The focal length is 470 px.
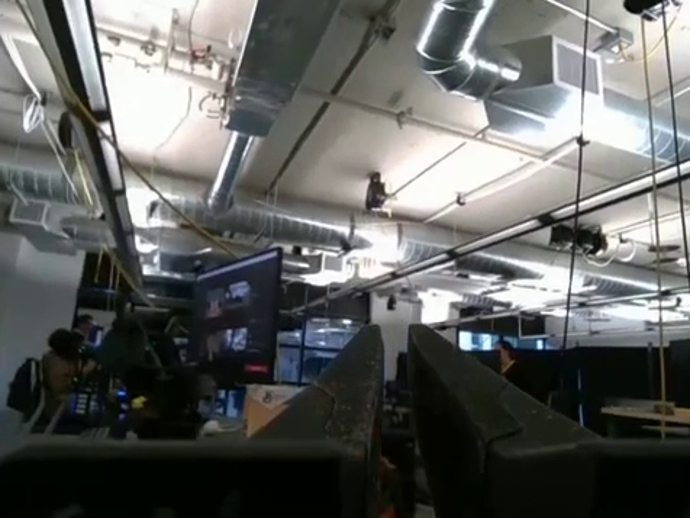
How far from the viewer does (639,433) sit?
12.783 ft

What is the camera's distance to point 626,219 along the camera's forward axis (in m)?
4.46

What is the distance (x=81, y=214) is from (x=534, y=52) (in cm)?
397.4

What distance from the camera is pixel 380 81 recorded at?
2937 millimetres

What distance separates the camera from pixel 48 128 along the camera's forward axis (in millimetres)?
3375

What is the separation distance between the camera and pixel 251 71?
7.835 feet

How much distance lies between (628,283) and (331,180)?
11.528ft

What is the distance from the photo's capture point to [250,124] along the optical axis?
9.273ft

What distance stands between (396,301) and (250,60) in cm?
342.7

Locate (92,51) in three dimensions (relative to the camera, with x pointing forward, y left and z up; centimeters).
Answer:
(178.9, 95.3, 78.2)

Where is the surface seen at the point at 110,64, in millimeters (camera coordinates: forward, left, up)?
(2823, 1391, 1157)

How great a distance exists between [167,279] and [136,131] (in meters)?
1.84

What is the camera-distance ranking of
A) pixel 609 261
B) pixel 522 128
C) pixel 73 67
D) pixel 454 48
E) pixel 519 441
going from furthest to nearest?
pixel 609 261, pixel 522 128, pixel 454 48, pixel 73 67, pixel 519 441

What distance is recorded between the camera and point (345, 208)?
182.92 inches

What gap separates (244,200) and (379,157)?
1356mm

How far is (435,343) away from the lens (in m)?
0.09

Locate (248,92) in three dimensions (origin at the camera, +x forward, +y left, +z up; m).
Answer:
(2.542, 0.515, 0.895)

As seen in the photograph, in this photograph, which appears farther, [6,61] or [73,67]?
[6,61]

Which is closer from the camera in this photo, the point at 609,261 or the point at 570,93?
the point at 570,93

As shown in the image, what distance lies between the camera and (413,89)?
297.0 centimetres

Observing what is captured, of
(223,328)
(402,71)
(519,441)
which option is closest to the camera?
(519,441)

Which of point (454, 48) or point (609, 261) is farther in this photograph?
point (609, 261)

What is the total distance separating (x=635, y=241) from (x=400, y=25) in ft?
11.94
